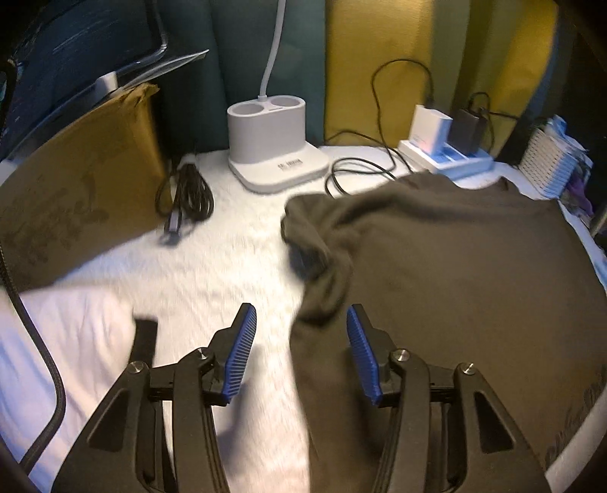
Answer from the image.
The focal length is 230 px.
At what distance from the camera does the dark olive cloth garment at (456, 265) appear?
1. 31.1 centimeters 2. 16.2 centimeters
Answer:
2
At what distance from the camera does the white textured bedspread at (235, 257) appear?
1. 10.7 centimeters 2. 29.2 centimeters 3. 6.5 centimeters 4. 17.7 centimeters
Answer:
4
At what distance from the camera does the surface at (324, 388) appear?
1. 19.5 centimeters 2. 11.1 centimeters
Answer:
2
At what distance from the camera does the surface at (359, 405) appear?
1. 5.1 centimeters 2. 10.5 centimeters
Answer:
2
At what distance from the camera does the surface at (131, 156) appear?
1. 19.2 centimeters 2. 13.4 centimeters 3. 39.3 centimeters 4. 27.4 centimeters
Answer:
2
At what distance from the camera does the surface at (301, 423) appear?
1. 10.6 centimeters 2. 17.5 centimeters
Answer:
1
